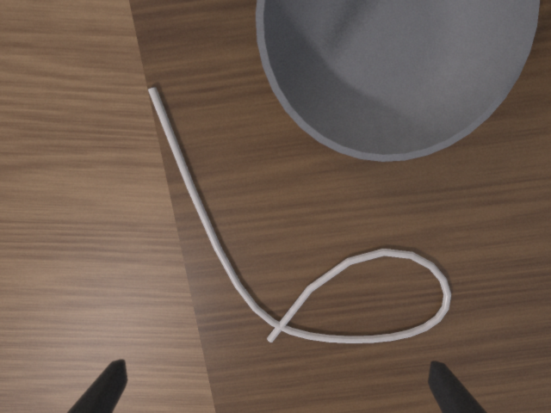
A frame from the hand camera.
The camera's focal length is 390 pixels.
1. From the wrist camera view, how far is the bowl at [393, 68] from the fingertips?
about 15 centimeters
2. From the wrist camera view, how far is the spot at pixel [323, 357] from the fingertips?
about 14 centimeters
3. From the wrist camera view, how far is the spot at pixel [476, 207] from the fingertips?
about 16 centimeters
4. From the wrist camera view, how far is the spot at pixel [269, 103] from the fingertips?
about 13 centimeters
